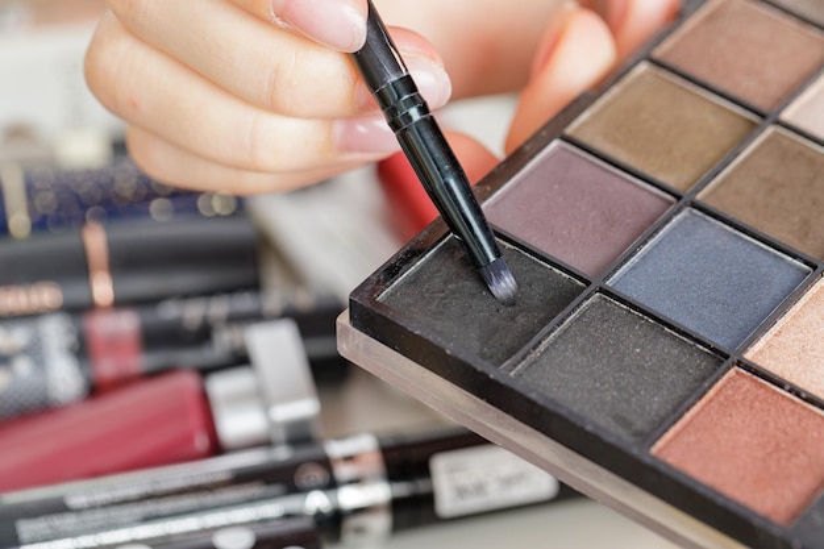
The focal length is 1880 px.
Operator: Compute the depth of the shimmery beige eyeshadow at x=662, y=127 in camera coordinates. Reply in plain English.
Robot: About 25.6 centimetres.
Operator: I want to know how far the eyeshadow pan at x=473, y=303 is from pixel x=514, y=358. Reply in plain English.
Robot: Estimated: 1.0 centimetres.
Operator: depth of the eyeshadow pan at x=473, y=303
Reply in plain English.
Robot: 22.7 centimetres.
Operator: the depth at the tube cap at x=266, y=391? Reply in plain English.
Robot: Maybe 32.0 centimetres.
